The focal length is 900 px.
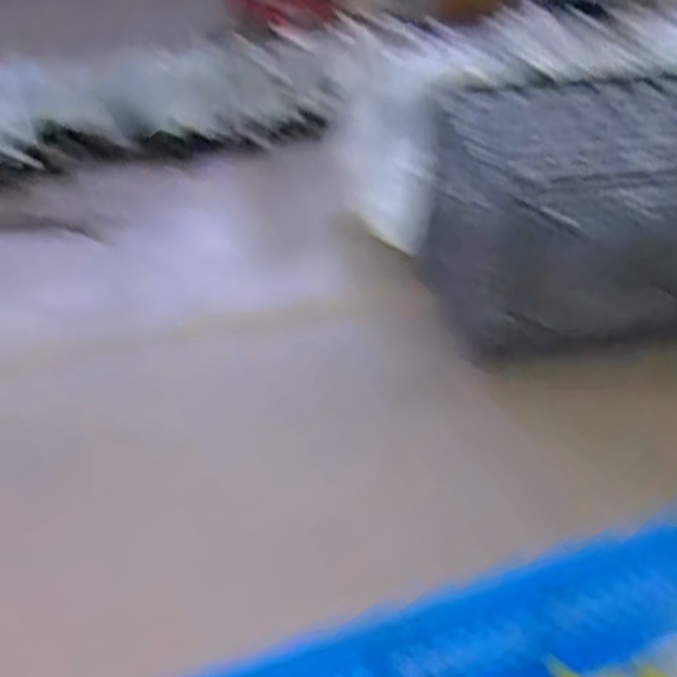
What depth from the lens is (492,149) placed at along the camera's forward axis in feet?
5.64

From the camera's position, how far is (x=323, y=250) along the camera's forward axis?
2576mm

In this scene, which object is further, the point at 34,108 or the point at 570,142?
the point at 34,108

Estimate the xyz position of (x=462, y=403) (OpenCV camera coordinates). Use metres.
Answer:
(0.284, 0.149, 2.052)

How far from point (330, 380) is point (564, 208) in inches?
27.89

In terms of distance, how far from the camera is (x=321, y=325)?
2.11 m

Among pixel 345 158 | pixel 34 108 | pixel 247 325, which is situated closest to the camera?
pixel 247 325

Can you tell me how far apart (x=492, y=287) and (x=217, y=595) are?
3.973 ft

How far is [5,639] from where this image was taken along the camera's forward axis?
225.8 cm

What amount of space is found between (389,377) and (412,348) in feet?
0.29

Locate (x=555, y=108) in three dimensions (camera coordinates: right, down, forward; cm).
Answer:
(42.4, -44.7, 179.4)

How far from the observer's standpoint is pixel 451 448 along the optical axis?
2.10 meters

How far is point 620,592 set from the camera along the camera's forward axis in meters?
0.75

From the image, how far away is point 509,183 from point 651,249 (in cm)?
33.3

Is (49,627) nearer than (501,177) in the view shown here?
No

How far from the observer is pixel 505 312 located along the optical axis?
187.0 centimetres

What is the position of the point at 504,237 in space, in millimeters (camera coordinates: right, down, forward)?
(318, -192, 1746)

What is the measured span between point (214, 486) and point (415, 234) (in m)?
0.80

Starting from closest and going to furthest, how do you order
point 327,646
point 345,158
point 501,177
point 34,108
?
point 327,646 → point 501,177 → point 345,158 → point 34,108

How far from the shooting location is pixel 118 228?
7.744 ft

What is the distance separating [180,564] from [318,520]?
0.38 m

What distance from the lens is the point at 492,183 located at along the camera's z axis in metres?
1.67

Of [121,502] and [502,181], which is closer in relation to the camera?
[502,181]
